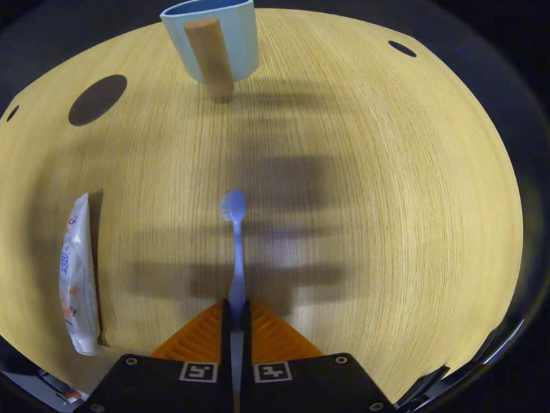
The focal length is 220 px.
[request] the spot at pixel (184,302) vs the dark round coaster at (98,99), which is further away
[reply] The dark round coaster at (98,99) is more distant.
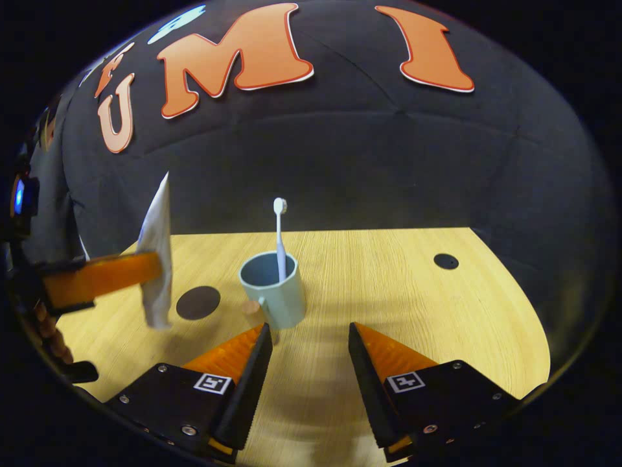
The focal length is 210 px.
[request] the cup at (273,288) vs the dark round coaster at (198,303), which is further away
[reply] The dark round coaster is more distant.
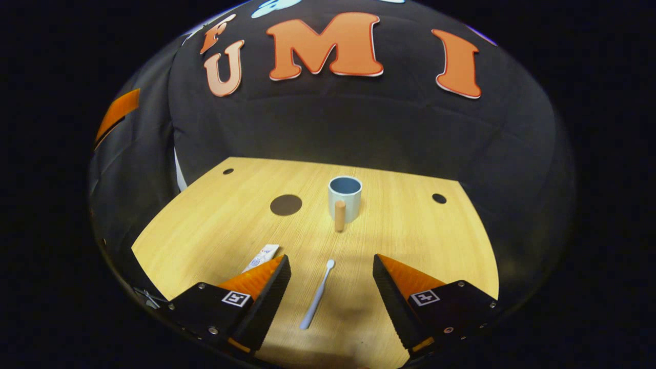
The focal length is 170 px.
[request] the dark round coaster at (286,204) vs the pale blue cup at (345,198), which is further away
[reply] The dark round coaster is more distant.
